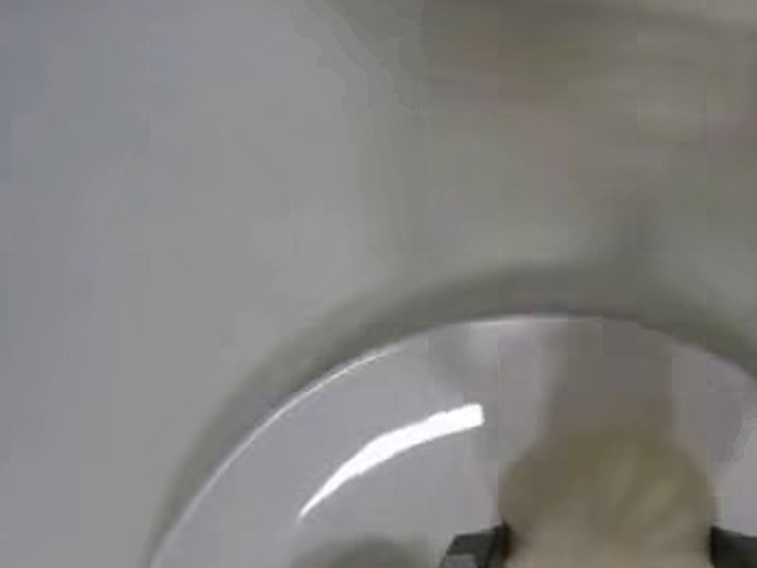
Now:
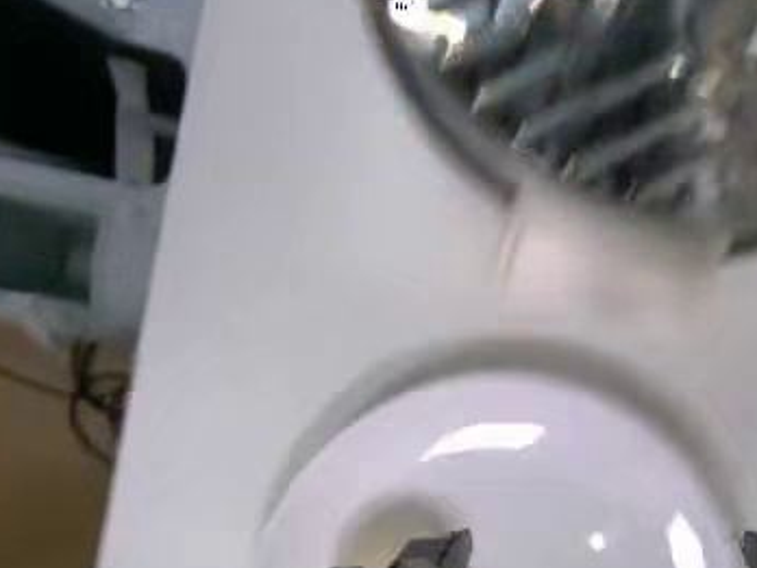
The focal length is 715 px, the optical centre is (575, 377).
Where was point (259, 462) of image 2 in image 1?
[122, 515]
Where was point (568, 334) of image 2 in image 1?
[552, 273]
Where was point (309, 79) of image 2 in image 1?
out of view
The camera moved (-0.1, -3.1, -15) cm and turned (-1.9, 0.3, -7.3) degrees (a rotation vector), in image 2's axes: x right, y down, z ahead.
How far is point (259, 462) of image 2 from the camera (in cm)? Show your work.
In image 1: (122, 515)
Lens distortion: small
Without the rotation = (122, 515) rotated by (1.9, -0.3, 7.3) degrees = (106, 432)
Parallax in x = 106 - 259 = -153 px
Pixels from centre = 106 - 575 = -469 px
Depth = (focal length * move right - pixels from centre * move ahead) / parallax = (715 * (-0.1) - (-469) * (-15)) / (-153) = (-71.5 - 7035) / (-153) = -7106.5 / (-153) = 46.4 cm
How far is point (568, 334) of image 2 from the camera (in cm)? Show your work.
In image 1: (552, 273)
Lens distortion: small
Without the rotation = (552, 273) rotated by (1.9, -0.3, 7.3) degrees = (563, 246)
Parallax in y = 246 - 334 = -88 px
Pixels from centre = 246 - 377 = -131 px
Depth = (focal length * move down - pixels from centre * move ahead) / parallax = (715 * (-3.1) - (-131) * (-15)) / (-88) = (-2216.5 - 1965) / (-88) = -4181.5 / (-88) = 47.5 cm
